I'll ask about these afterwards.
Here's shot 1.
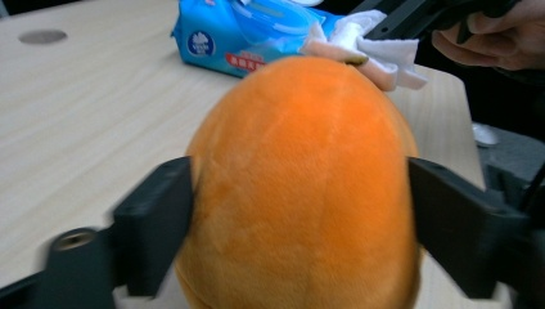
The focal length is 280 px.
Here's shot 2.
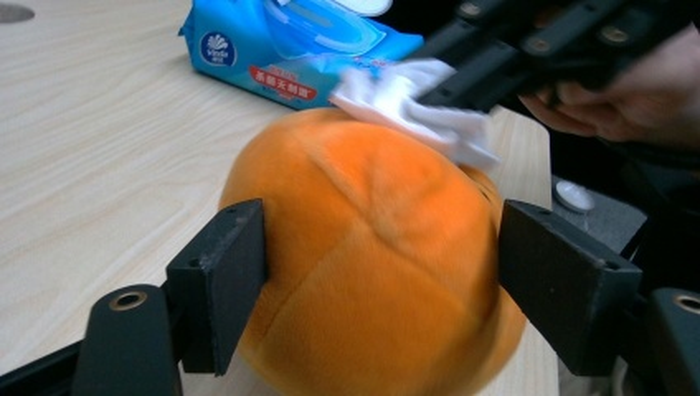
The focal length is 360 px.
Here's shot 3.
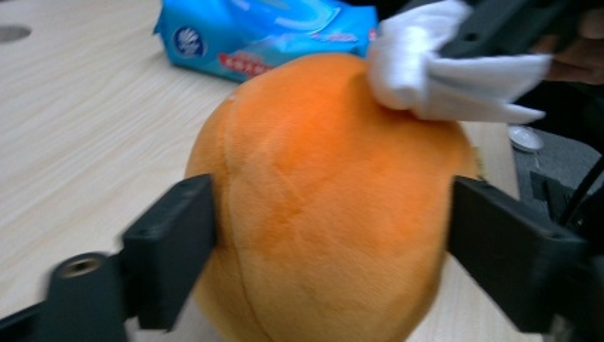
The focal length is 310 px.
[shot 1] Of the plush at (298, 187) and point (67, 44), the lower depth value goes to the plush at (298, 187).
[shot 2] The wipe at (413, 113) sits 0.114 m from the camera.
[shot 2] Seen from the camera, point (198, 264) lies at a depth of 0.063 m.
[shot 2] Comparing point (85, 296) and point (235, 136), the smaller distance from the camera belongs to point (85, 296).
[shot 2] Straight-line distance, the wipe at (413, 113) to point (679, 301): 0.078 m.
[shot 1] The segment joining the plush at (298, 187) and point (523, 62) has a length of 0.234 m.
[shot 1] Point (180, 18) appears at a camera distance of 0.302 m.
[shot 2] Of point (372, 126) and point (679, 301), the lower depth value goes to point (679, 301).
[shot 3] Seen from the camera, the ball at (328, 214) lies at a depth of 0.074 m.
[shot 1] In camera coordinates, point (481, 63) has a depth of 0.203 m.
